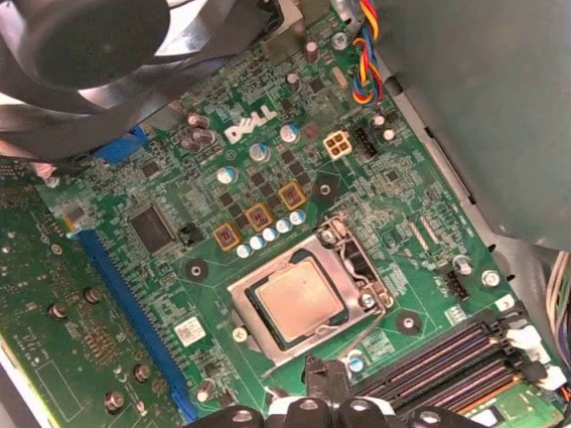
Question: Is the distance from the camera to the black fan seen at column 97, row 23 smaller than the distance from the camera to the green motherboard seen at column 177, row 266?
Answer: Yes

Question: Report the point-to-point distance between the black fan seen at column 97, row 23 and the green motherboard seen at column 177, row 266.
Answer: 0.133 m

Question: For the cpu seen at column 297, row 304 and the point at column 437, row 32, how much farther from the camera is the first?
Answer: 0.061 m

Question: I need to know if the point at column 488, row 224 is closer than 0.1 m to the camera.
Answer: No

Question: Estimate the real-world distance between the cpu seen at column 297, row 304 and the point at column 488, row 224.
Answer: 0.101 m

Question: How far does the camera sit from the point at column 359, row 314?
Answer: 0.190 m

